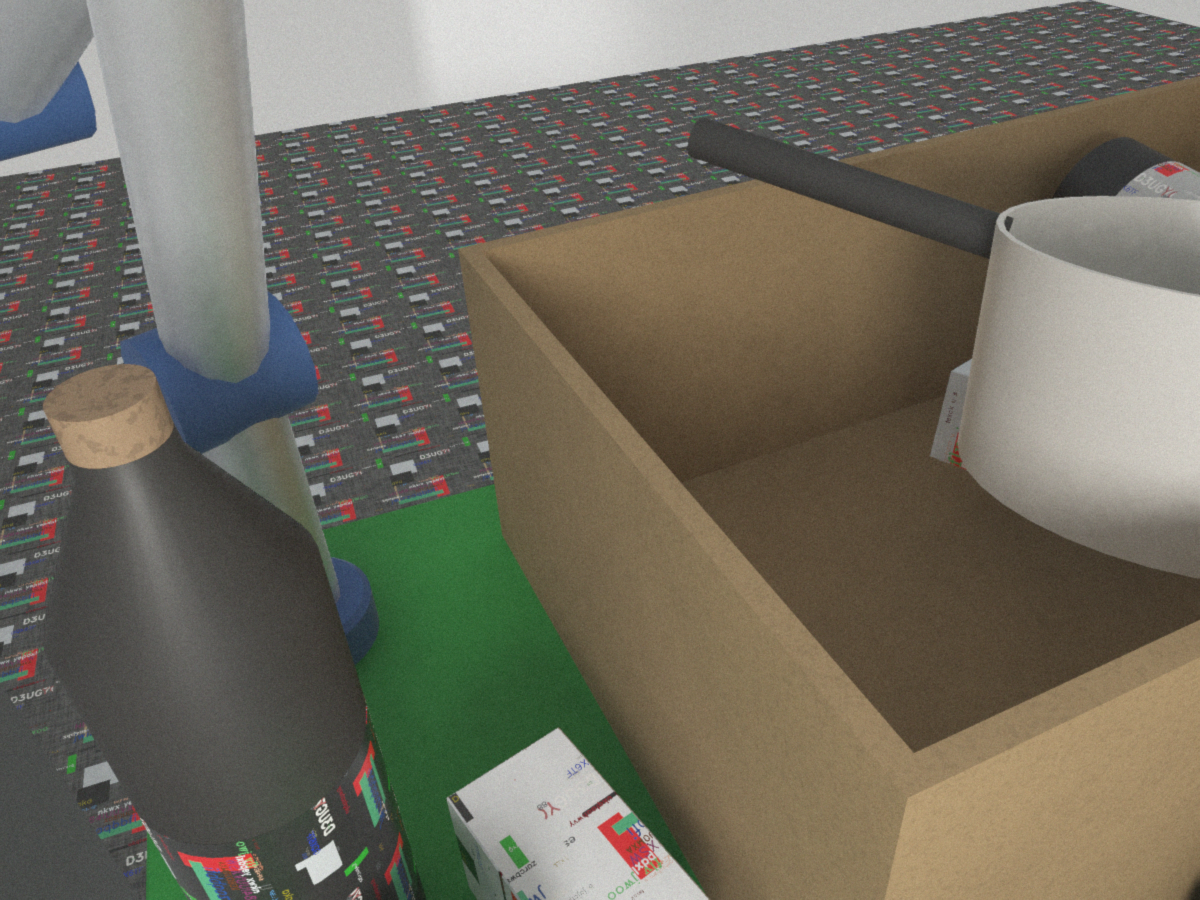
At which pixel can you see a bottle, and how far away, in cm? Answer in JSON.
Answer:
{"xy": [213, 663], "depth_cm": 28.8}

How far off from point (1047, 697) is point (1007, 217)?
10.68 inches

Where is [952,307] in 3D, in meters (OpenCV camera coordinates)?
(0.271, -0.109, 0.740)

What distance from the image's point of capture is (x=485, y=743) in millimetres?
544

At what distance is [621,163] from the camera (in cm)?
390.3

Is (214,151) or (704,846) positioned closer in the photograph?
(214,151)

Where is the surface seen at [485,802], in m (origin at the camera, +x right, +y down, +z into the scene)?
(-0.051, 0.156, 0.427)

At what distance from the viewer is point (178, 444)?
0.937 feet

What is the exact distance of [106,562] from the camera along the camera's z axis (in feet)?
0.91

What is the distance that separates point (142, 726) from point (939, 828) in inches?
9.36

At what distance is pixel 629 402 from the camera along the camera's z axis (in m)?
0.66

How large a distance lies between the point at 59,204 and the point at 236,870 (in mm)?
4252

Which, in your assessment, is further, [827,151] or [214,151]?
[827,151]

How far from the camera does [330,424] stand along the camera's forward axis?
98.14 inches

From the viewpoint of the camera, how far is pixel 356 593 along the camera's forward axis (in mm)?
597

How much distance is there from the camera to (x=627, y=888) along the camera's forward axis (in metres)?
0.39

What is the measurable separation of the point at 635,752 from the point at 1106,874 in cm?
22.8

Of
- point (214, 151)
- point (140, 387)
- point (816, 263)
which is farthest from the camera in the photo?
point (816, 263)
